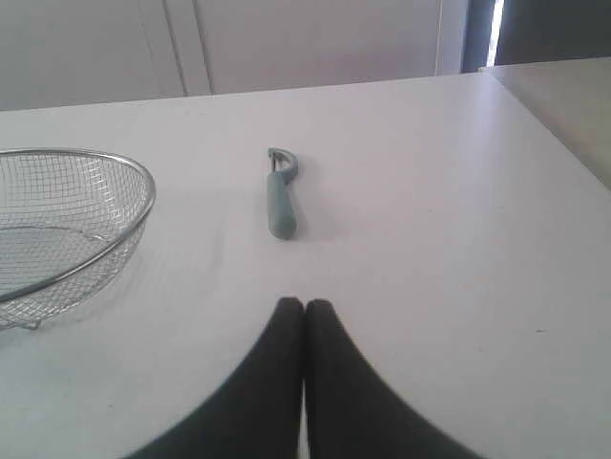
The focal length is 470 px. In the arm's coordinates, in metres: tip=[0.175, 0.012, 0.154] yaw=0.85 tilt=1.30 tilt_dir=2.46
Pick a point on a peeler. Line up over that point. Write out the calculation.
Peeler: pixel (279, 196)
Going straight down, the gripper lands: below the image
Offset right in the image: about -0.039 m
Offset up in the image: about 0.275 m
Image right, in the arm's axes = (cos(yaw), sin(yaw)) = (cos(0.85), sin(0.85)) = (0.660, 0.751)
Image up, in the arm's axes = (-sin(yaw), cos(yaw)) = (-0.751, 0.660)
Move = offset right * image right + offset up * image up = -0.039 * (0.660, 0.751) + 0.275 * (-0.751, 0.660) = (-0.232, 0.152) m
Target = tip + move = (0.175, 0.012) + (-0.232, 0.152) = (-0.057, 0.164) m
Distance to move = sqrt((-0.232)^2 + 0.152^2) = 0.277 m
Lined up already (within 0.02 m)? 0.277 >= 0.02, so no
